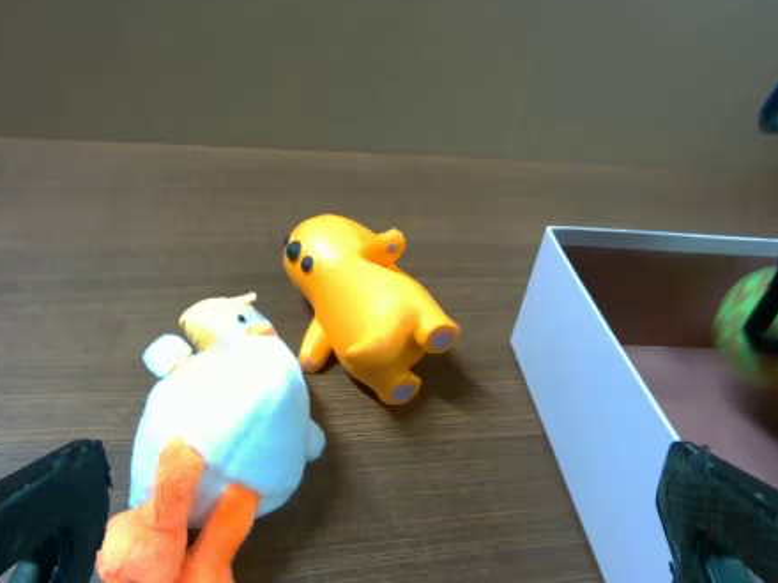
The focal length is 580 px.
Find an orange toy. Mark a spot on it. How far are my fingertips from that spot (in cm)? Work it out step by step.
Where the fingertips would meet: at (381, 469), depth: about 9.5 cm
Orange toy: at (379, 324), depth: about 30.6 cm
Ahead = object depth - fingertip depth = 30.6 - 9.5 = 21.1 cm
Right of the fingertips: about -0.3 cm
Down from the fingertips: about -0.3 cm
Straight-line distance = sqrt(ahead^2 + right^2 + down^2) = sqrt(21.1^2 + (-0.3)^2 + (-0.3)^2) = 21.1 cm
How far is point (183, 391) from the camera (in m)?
0.229
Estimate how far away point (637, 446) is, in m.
0.235
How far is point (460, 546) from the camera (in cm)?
26.4
